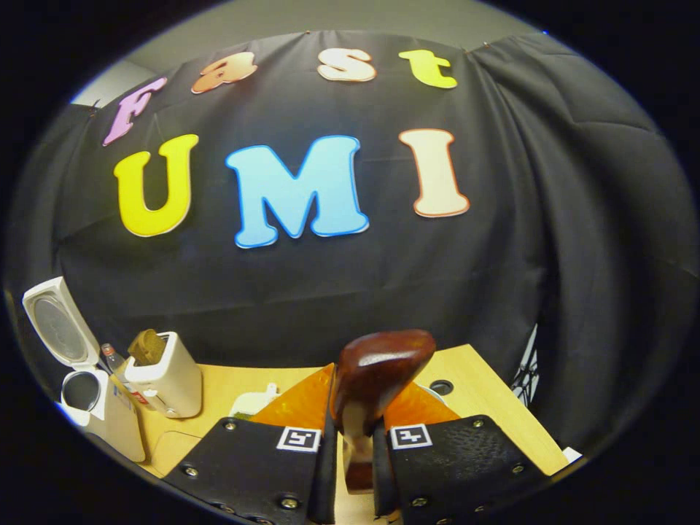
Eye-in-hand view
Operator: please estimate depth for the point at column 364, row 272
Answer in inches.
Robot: Around 24 in
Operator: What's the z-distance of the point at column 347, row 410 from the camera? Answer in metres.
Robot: Around 0.07 m
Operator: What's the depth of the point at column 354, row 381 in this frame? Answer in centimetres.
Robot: Around 7 cm
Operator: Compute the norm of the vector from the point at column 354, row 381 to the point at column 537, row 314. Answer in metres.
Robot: Around 0.76 m
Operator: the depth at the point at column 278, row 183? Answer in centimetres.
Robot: Around 54 cm
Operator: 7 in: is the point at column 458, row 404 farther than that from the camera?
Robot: Yep
